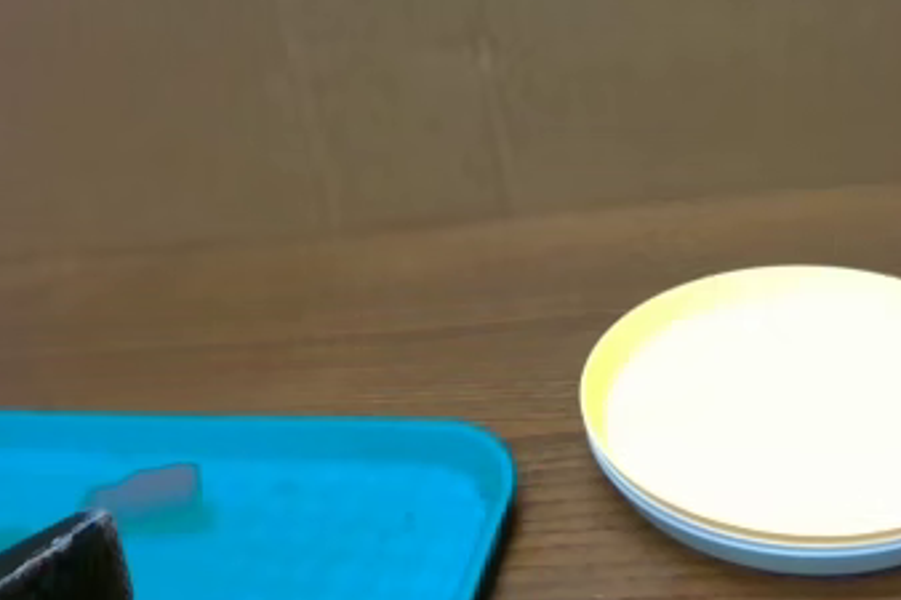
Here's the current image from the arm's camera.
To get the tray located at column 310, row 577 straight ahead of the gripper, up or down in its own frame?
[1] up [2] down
[2]
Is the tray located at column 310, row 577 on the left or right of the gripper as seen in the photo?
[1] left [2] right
[1]
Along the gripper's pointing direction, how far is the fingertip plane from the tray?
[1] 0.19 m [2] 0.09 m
[1]
